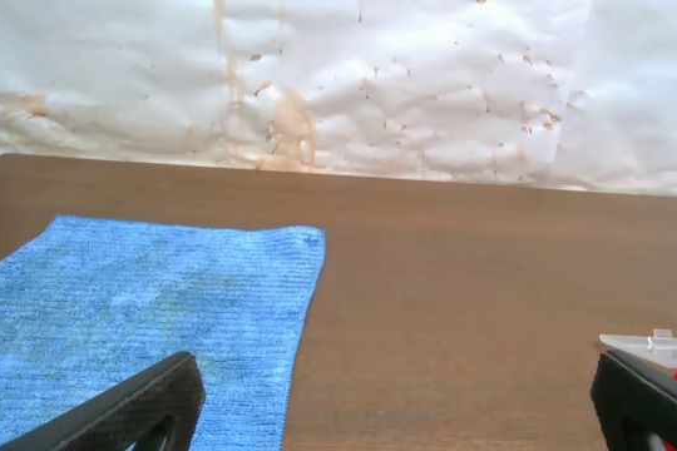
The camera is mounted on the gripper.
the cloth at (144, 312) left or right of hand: left
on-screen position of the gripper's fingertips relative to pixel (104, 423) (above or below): above
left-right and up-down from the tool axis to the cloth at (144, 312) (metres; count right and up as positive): -0.22, -0.14
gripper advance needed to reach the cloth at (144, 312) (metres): 0.18
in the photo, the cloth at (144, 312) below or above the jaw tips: above
